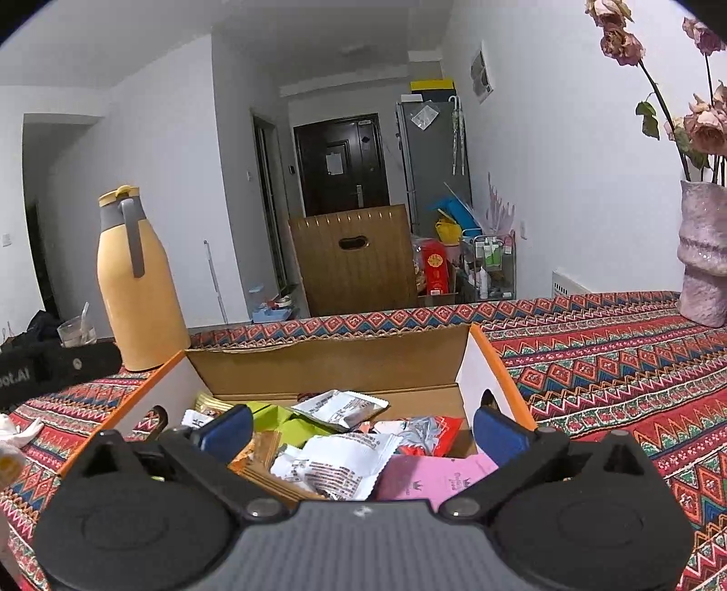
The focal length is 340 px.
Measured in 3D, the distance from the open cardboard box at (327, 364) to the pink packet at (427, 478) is 19.1 cm.
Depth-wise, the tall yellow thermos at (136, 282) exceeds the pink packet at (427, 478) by 26.7 cm.
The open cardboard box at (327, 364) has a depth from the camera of 34.7 cm.
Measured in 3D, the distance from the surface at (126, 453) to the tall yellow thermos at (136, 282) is 49.6 cm.
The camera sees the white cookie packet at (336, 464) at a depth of 16.8 cm.
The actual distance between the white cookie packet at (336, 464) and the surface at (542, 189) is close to 154.9 cm.
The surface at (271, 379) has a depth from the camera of 36.0 cm.
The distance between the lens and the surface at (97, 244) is 255.8 cm.
